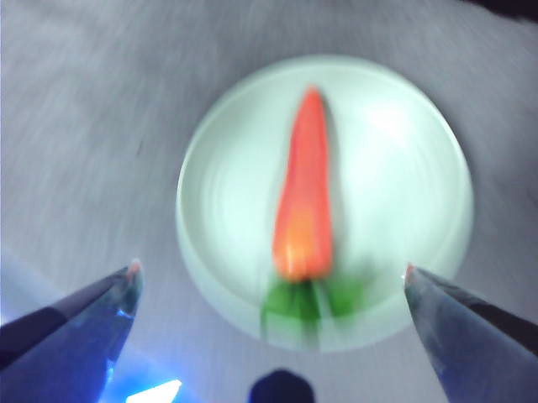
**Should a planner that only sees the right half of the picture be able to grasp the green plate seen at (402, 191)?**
yes

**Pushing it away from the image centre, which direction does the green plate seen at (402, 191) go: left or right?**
right

